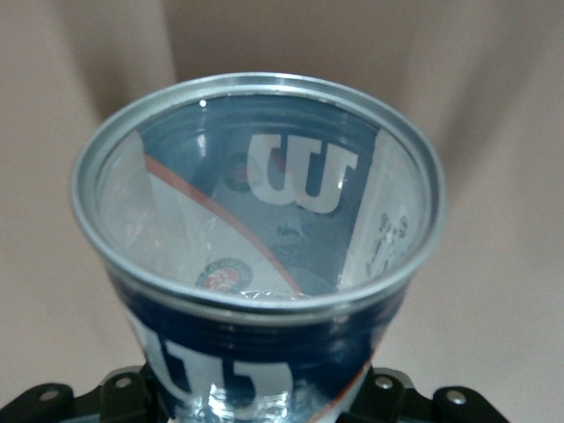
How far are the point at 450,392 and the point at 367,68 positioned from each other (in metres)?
0.100

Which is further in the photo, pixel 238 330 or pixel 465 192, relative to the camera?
pixel 465 192

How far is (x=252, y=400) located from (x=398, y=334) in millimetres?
148

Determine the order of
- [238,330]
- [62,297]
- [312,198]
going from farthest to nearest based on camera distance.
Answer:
[62,297], [312,198], [238,330]

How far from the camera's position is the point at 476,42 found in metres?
0.111

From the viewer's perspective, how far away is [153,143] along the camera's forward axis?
0.122 metres

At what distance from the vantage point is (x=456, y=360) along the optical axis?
0.227 m

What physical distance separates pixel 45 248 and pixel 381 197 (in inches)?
5.95

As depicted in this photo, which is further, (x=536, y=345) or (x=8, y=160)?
(x=536, y=345)

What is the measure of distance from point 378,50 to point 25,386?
311mm

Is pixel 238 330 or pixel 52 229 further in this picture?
pixel 52 229

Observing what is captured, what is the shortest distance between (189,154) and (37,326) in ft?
0.530

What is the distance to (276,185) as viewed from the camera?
0.140m

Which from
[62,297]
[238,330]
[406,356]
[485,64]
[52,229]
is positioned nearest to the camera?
[238,330]

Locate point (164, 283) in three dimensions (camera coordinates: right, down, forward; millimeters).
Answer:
(-24, 15, 75)

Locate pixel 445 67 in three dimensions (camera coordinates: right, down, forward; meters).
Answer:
(0.051, -0.045, 0.116)

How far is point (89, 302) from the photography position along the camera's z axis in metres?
0.197

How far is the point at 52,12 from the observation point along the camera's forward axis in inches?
4.29

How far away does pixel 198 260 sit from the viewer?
15.2cm

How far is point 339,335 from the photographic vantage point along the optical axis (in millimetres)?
79

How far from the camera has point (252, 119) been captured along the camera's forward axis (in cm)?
12.7

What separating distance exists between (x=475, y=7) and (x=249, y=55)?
2.62 inches

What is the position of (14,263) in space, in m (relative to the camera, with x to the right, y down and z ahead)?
(-0.128, 0.025, 0.179)
